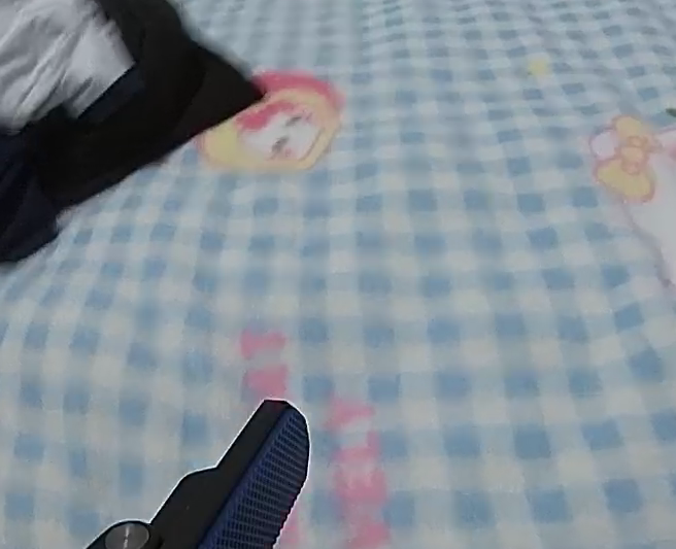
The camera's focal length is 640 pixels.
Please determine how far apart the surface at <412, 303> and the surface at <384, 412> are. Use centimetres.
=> Best guess: 5.1 centimetres.
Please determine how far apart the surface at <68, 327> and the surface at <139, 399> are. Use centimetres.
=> Best guess: 5.7 centimetres.
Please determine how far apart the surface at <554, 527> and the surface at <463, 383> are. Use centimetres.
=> Best guess: 6.4 centimetres.
